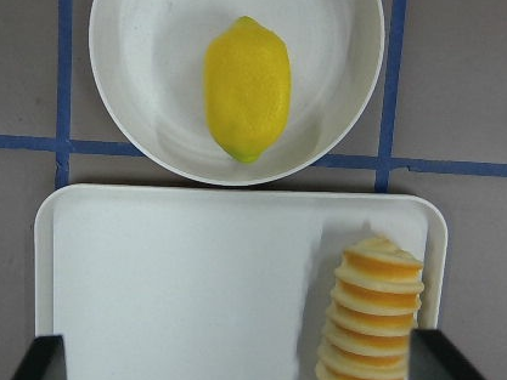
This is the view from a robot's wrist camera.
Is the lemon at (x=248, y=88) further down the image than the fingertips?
No.

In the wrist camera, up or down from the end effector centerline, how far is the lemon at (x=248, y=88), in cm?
Jog 7.0 cm up.

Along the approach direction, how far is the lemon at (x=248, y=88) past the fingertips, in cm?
About 20.2 cm along the axis.

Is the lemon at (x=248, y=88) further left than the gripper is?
no

